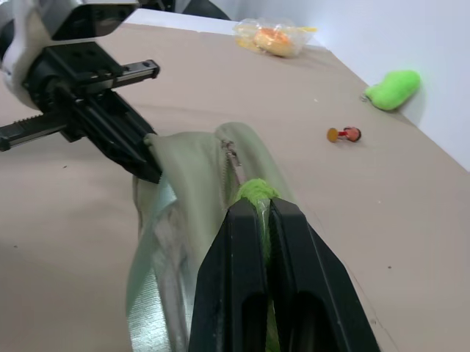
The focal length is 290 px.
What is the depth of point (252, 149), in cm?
14.4
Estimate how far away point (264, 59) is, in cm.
68.0
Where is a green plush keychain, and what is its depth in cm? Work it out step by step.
Location: (387, 95)
Endpoints: (385, 76), (404, 101)
Size in pixels = sqrt((404 - 385)^2 + (101 - 76)^2) = 31 px
Real size: about 6.7 cm
Distance = focal length * real size / size in pixels = 290 * 6.7 / 31 = 62.7 cm
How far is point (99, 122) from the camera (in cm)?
17.6
